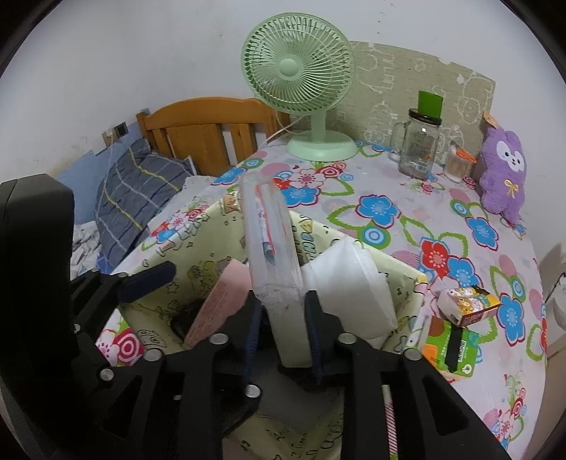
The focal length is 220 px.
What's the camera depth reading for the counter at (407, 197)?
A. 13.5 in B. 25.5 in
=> A. 13.5 in
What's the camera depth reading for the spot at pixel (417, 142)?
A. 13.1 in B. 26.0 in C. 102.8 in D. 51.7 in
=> A. 13.1 in
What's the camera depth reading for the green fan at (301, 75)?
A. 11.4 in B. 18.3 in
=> A. 11.4 in
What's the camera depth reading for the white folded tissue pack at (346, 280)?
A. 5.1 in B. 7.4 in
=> A. 5.1 in
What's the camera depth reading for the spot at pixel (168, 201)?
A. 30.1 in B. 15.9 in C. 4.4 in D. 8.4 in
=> A. 30.1 in
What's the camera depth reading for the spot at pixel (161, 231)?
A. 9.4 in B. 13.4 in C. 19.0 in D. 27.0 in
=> B. 13.4 in
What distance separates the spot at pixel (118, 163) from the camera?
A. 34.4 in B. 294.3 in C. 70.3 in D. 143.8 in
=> A. 34.4 in
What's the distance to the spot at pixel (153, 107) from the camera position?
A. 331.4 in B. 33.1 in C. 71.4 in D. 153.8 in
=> B. 33.1 in
